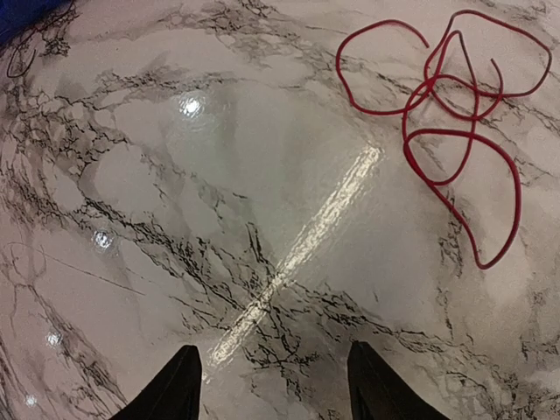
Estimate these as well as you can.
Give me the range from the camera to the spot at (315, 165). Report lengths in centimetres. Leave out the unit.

15.1

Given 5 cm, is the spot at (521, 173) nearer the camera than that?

nope

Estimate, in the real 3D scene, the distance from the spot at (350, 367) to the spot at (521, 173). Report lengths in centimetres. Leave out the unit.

13.3

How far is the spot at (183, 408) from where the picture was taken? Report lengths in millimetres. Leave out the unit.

77

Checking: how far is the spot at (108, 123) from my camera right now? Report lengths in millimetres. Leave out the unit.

190

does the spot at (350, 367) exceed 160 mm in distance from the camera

nope

